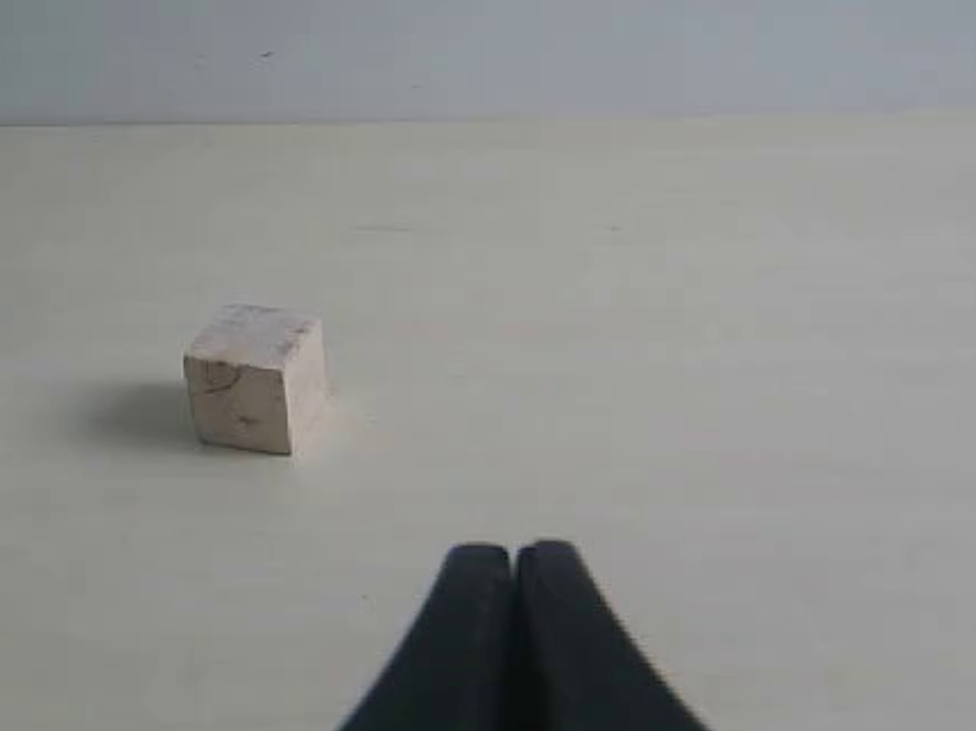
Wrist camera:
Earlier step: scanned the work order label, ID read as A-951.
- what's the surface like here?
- Pale, flat, mostly bare tabletop
- How far is the tiniest pale cube at (257, 381) from where the fingertips are?
- Around 29.4 cm, I'd say.
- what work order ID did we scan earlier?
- A-951
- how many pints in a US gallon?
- There are 8 US pints in a US gallon.
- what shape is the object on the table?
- It's roughly a cube with flat faces.
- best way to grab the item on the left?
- Grip two opposite sides, gently
